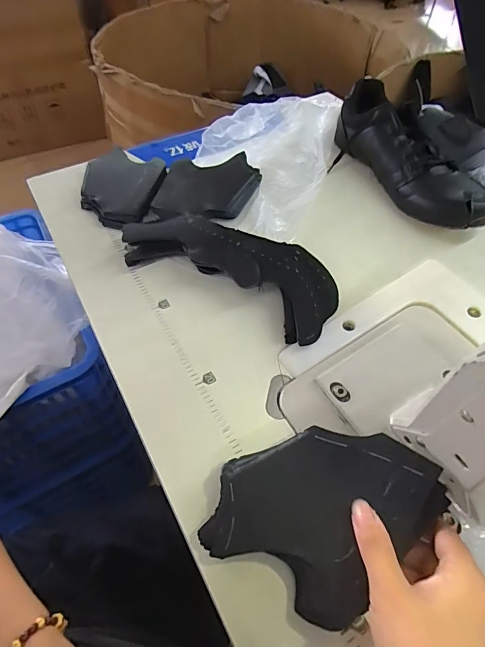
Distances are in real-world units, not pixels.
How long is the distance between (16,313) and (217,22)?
1.32 metres

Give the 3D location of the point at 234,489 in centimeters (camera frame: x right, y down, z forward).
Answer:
(-0.6, 11.9, 29.9)

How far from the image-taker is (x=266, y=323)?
1.318 feet

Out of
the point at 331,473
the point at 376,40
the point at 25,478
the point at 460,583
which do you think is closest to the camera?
the point at 460,583

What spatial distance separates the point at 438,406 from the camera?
0.25 metres

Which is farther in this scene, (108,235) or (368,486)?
(108,235)

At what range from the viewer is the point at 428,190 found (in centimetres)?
46.5

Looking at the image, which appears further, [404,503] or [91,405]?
[91,405]

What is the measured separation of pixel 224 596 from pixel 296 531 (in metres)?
0.06

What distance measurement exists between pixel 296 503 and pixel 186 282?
24.2 cm

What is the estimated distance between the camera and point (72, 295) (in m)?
0.59

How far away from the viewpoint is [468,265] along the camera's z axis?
18.41 inches

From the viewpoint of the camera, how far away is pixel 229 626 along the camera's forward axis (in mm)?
272

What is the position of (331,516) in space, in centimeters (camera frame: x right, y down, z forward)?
(5.9, 12.8, 28.0)

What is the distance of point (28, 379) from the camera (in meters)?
0.53

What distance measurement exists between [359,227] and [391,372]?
209 mm

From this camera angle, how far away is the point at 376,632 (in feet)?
0.71

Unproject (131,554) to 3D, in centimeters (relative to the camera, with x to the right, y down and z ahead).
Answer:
(-11.0, 22.7, 41.2)

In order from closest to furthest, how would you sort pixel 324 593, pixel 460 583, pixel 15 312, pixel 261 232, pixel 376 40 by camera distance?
pixel 460 583 < pixel 324 593 < pixel 261 232 < pixel 15 312 < pixel 376 40

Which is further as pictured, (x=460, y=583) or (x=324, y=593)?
(x=324, y=593)

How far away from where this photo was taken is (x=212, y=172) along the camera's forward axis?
0.51m

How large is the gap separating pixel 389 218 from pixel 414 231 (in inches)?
1.37

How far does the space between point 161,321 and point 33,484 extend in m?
0.48
